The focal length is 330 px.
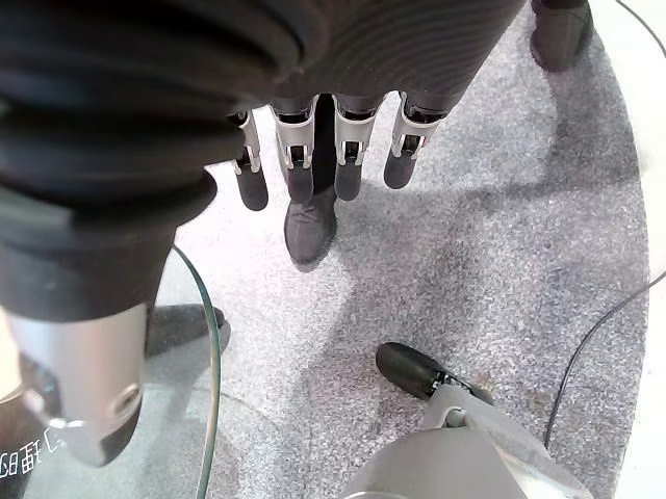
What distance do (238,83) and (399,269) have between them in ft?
2.058

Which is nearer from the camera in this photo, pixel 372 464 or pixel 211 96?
pixel 211 96

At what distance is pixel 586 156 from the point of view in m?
0.651

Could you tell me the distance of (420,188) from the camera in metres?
0.706

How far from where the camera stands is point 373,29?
6.9cm

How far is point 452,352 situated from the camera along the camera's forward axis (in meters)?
0.583

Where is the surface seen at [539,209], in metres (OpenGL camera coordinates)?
(0.424, 0.112, -0.635)

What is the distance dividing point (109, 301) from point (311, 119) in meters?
0.112

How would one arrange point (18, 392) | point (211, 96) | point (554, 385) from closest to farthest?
point (211, 96) < point (18, 392) < point (554, 385)

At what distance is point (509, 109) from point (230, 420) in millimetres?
876

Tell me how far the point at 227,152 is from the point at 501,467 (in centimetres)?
19.8

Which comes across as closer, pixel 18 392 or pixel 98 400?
pixel 98 400

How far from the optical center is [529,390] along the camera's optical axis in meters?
0.540

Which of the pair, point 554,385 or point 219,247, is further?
point 219,247

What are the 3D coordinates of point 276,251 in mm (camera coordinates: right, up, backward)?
(-95, 36, -732)

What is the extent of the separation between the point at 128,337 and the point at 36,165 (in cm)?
3.5

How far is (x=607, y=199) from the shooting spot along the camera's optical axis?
614mm

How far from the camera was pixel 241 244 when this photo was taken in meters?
0.757

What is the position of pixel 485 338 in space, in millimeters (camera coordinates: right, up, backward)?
(292, -124, -579)

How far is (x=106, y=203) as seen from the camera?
0.045 metres

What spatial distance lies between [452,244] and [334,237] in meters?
0.238

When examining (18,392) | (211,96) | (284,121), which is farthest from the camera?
(18,392)

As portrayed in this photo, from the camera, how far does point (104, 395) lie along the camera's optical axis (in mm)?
65
